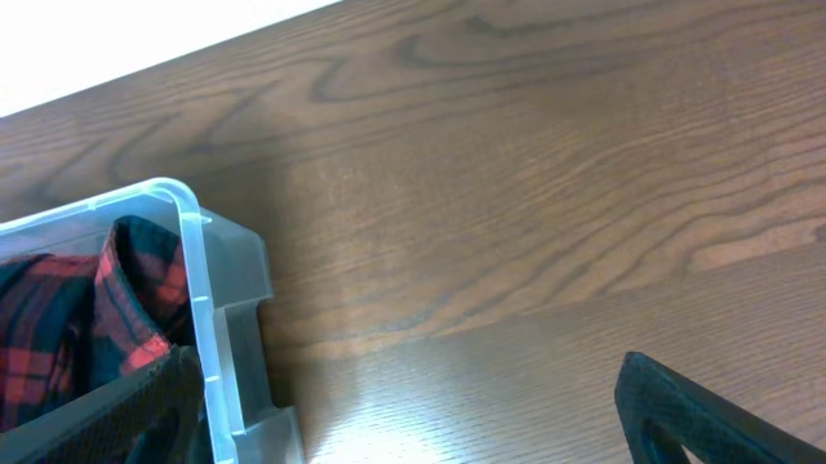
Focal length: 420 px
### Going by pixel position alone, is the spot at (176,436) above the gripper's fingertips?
no

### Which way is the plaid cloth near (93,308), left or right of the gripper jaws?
left

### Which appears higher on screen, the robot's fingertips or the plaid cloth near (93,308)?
the plaid cloth near (93,308)

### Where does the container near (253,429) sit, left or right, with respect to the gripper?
left

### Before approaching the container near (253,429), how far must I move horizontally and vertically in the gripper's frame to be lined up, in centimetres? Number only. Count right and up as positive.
(-10.9, -17.5)

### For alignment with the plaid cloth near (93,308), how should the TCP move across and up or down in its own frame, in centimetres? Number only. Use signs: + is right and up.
(-20.0, -8.2)

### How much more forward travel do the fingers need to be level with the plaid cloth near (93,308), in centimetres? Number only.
14.4

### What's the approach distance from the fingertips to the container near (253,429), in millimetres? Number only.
133

